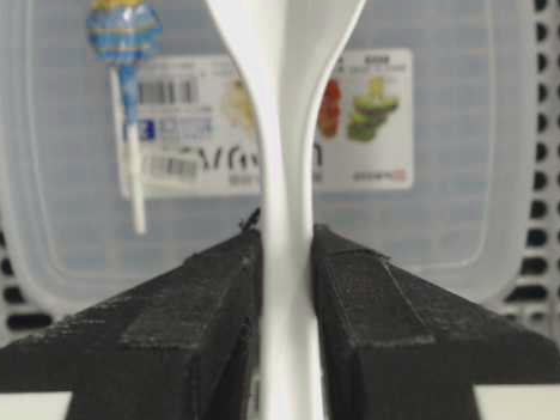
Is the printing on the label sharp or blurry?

The printing on the label is blurry.

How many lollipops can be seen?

There is one lollipop.

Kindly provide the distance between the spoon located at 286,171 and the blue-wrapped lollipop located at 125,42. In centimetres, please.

12.9 cm

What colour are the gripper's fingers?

The gripper's fingers are black.

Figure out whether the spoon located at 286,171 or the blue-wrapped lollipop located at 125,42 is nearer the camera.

the spoon

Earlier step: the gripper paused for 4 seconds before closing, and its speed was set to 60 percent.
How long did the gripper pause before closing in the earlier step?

4 seconds

